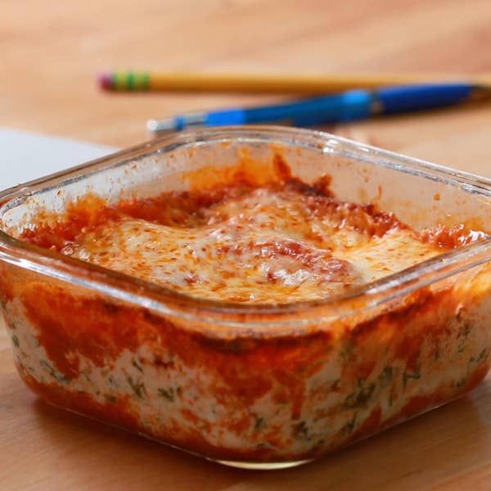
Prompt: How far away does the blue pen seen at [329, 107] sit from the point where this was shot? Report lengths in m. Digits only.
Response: 0.666

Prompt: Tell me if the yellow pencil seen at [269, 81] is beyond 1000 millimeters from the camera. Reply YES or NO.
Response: NO.

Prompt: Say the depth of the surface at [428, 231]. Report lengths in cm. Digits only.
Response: 49.9

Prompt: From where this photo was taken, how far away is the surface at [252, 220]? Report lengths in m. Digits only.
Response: 0.502

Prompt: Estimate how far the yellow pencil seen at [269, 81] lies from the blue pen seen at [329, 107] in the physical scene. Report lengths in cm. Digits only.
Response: 3.8

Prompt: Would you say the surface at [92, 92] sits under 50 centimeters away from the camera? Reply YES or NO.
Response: NO.

